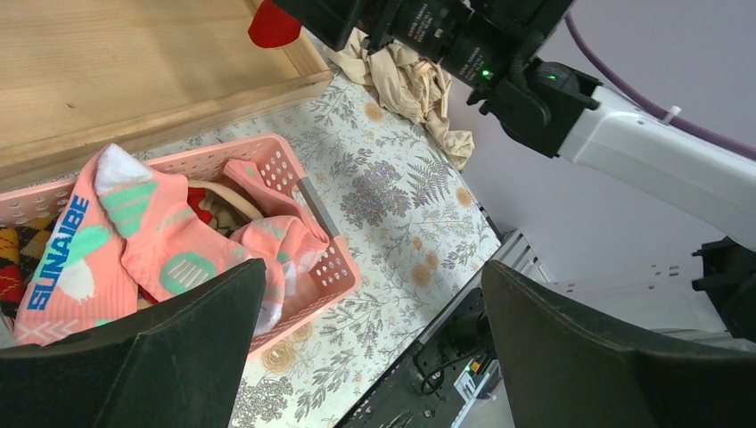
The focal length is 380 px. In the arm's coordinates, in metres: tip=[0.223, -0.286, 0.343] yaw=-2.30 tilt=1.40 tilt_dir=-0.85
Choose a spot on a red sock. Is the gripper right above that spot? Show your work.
Red sock: pixel (274, 30)
Going straight down, the gripper lands at: (194, 362)
Offset right in the image ≈ -0.023 m, after correcting for the viewing angle (in raw pixels, the point is right of the landing spot)
Offset up in the image ≈ 0.302 m
Image right, in the arm's axes = (cos(yaw), sin(yaw)) = (cos(-2.30), sin(-2.30)) = (-0.666, -0.746)
Image up, in the arm's axes = (-sin(yaw), cos(yaw)) = (0.746, -0.666)
Move = offset right × image right + offset up × image up = -0.023 × (-0.666, -0.746) + 0.302 × (0.746, -0.666) = (0.241, -0.184) m
Goal = tip + move = (0.223, -0.286) + (0.241, -0.184) = (0.464, -0.470) m
Length of the move = √(0.241² + (-0.184)²) = 0.303 m
Lined up (within 0.02 m)? 0.303 ≥ 0.02, so no
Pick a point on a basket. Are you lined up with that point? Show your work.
Basket: pixel (32, 202)
Going straight down, the gripper lands at: (194, 362)
Offset right in the image ≈ -0.160 m
Offset up in the image ≈ 0.104 m
Image right, in the arm's axes = (cos(yaw), sin(yaw)) = (cos(-2.30), sin(-2.30)) = (-0.666, -0.746)
Image up, in the arm's axes = (-sin(yaw), cos(yaw)) = (0.746, -0.666)
Move = offset right × image right + offset up × image up = -0.160 × (-0.666, -0.746) + 0.104 × (0.746, -0.666) = (0.184, 0.050) m
Goal = tip + move = (0.223, -0.286) + (0.184, 0.050) = (0.407, -0.236) m
Length of the move = √(0.184² + 0.050²) = 0.191 m
Lined up (within 0.02 m)? 0.191 ≥ 0.02, so no
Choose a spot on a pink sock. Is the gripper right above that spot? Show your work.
Pink sock: pixel (79, 296)
Going straight down, the gripper lands at: (194, 362)
Offset right in the image ≈ -0.109 m
Offset up in the image ≈ 0.038 m
Image right, in the arm's axes = (cos(yaw), sin(yaw)) = (cos(-2.30), sin(-2.30)) = (-0.666, -0.746)
Image up, in the arm's axes = (-sin(yaw), cos(yaw)) = (0.746, -0.666)
Move = offset right × image right + offset up × image up = -0.109 × (-0.666, -0.746) + 0.038 × (0.746, -0.666) = (0.101, 0.056) m
Goal = tip + move = (0.223, -0.286) + (0.101, 0.056) = (0.324, -0.230) m
Length of the move = √(0.101² + 0.056²) = 0.115 m
Lined up (within 0.02 m)? 0.115 ≥ 0.02, so no
